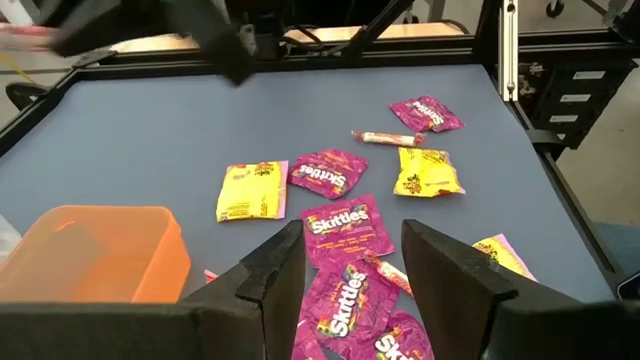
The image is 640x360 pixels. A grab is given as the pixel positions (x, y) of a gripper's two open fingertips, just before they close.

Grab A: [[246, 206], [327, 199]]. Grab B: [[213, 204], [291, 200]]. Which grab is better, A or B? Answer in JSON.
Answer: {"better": "B", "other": "finger_hits_object"}

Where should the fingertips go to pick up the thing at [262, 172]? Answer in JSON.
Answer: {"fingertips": [[216, 192], [293, 189]]}

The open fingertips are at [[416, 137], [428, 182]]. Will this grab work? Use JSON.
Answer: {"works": false, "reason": "finger_hits_object"}

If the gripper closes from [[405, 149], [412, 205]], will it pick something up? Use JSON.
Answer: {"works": true}

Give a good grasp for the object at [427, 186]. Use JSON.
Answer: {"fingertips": [[388, 197], [466, 189]]}

